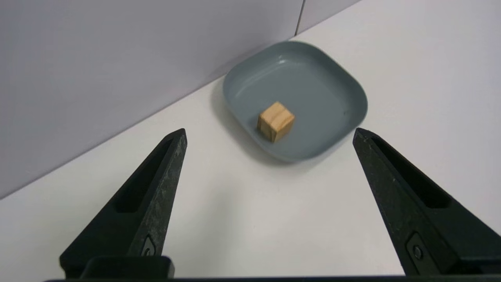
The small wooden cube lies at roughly 9 inches from the camera.
